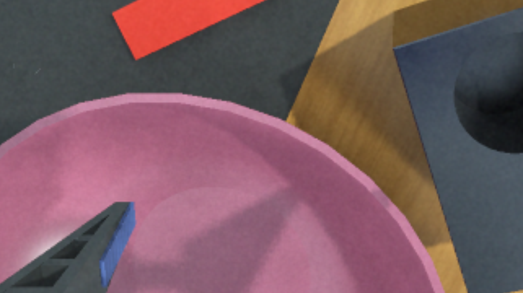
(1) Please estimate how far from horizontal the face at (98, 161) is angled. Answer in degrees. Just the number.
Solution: 47
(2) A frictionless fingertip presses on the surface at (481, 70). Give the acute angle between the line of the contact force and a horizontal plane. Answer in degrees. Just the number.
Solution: 90
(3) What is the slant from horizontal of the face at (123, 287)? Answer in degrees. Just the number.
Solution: 14
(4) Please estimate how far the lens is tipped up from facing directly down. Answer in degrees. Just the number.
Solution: 22
